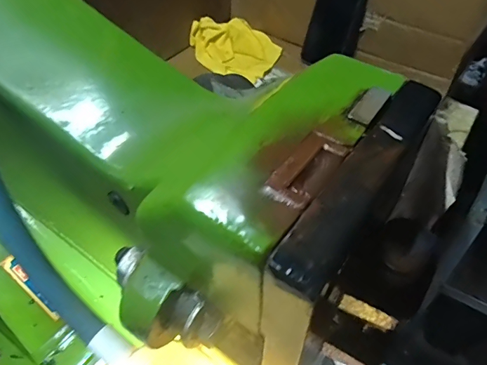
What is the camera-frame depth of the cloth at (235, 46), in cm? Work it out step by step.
Opposite edges: (193, 20), (268, 71)
Real span parallel to the image plane ≈ 17.4 cm
Apparent span = √((268 − 193)² + (71 − 20)²) = 91 px
Focal length ≈ 410 px
Distance = focal length × real span ÷ apparent span = 410 × 17.4 ÷ 91 = 78.4 cm
